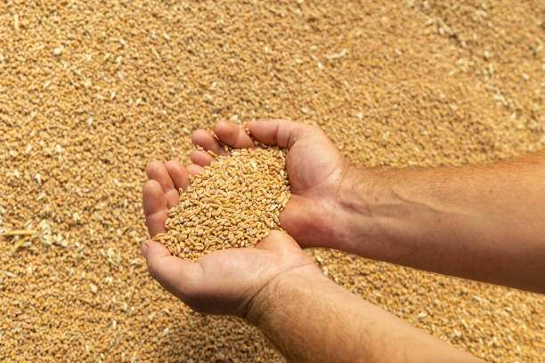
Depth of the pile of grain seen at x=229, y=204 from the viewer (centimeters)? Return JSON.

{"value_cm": 50.9}

